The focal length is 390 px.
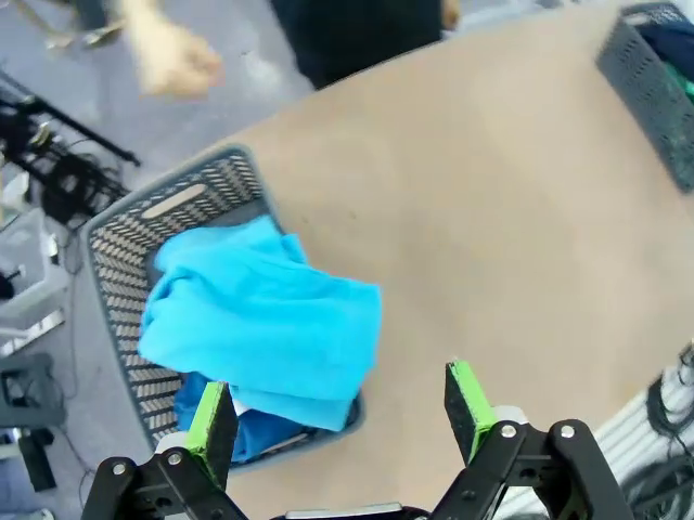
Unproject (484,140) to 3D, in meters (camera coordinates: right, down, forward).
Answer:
(0.190, -0.169, 0.500)

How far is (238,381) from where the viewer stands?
0.923 ft

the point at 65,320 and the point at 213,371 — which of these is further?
the point at 65,320

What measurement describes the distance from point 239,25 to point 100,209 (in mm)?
1099

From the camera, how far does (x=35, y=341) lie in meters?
1.402

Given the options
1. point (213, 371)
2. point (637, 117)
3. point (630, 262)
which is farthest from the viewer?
point (637, 117)

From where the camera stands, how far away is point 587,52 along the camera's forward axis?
1.727 ft

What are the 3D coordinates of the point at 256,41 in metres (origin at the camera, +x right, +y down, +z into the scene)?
(-0.421, -1.036, 1.603)

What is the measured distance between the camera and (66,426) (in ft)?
4.309

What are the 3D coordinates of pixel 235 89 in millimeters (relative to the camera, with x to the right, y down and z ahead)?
(-483, -758, 1552)

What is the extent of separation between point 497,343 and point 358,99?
0.379m

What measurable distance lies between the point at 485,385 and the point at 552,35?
1.926 ft

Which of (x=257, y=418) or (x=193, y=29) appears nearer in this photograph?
(x=257, y=418)

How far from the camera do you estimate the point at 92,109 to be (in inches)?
63.59

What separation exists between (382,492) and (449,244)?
31.9 cm

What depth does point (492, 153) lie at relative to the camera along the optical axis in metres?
0.496

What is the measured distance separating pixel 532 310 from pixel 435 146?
0.249 metres

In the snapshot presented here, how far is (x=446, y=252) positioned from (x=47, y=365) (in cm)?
178.6

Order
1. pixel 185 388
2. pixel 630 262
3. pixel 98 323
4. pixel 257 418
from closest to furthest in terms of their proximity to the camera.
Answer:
pixel 257 418, pixel 185 388, pixel 630 262, pixel 98 323

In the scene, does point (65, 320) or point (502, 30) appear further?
point (65, 320)

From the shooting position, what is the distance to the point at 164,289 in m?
0.333

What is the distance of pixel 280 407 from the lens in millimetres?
287

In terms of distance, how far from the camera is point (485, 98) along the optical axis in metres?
0.514
